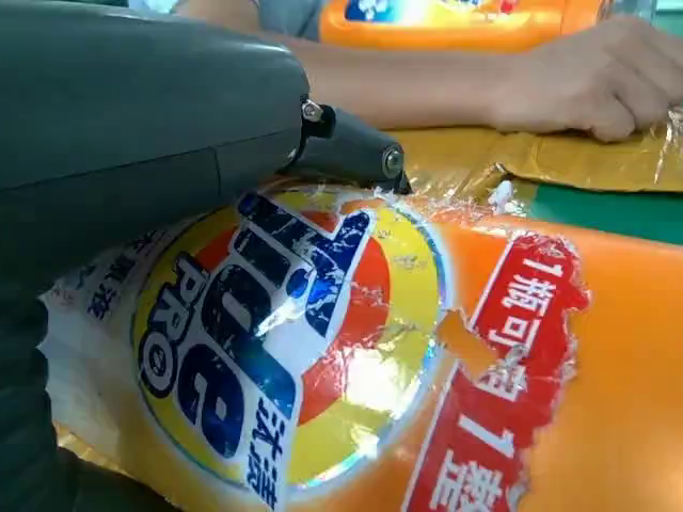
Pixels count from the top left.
### Find the distance between pixel (447, 128) and the camera. A rough figure will do.
About 0.31 m

### How far back from the lens is pixel (355, 32)? A rough figure will do.
About 0.39 m

### Which of pixel (383, 76) or pixel (453, 34) is the shorter distance from the camera?
Pixel (383, 76)

### So is pixel (459, 146) further from the camera than 0.1 m, would you say? (yes/no)
Yes

